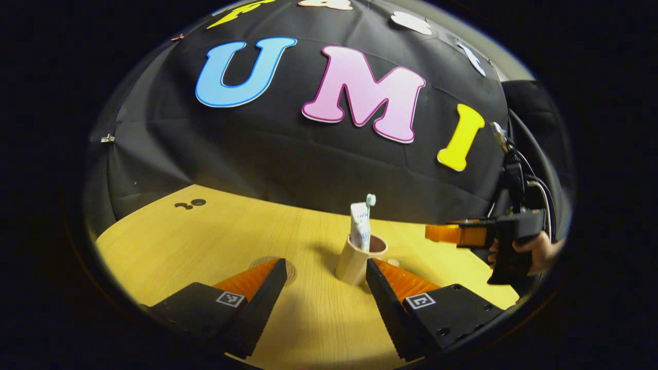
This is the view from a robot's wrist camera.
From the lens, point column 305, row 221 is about 48.1 cm away.
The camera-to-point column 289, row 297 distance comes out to 20.4 cm.
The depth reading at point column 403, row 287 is 8.8 cm.
